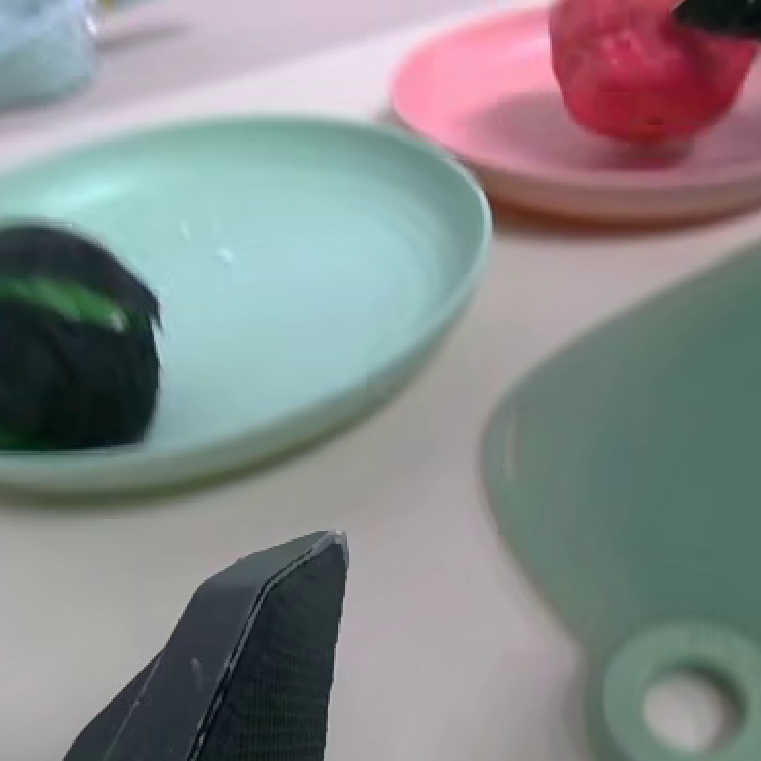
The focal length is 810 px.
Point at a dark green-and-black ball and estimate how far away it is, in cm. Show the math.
Location: (27, 333)
Endpoints: (26, 226), (26, 450)
Span in the image = 450 - 226 = 224 px
Physical span ≈ 5.4 cm
Depth = focal length · physical span / span in the image = 810 · 5.4 / 224 = 19.5 cm
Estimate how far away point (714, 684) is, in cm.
15.6
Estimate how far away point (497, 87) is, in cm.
36.8
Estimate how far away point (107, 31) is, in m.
0.496
